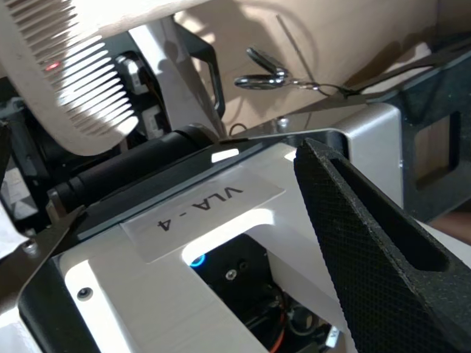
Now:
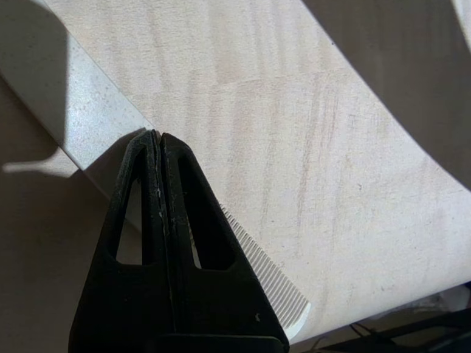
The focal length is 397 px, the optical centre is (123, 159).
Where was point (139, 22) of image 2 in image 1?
out of view
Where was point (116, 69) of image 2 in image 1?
out of view
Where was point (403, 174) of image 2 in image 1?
out of view
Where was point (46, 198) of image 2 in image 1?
out of view
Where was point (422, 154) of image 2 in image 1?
out of view
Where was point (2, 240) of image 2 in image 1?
out of view
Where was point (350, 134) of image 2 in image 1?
out of view
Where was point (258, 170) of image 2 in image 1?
out of view
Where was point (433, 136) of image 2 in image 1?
out of view
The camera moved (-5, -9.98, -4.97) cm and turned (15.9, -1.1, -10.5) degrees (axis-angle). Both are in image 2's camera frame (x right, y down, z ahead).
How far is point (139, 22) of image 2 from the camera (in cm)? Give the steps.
In image 1: out of view, so can't triangulate
Estimated depth: about 12.2 cm
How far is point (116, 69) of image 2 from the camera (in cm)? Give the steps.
In image 1: out of view, so can't triangulate
Estimated depth: about 12.2 cm
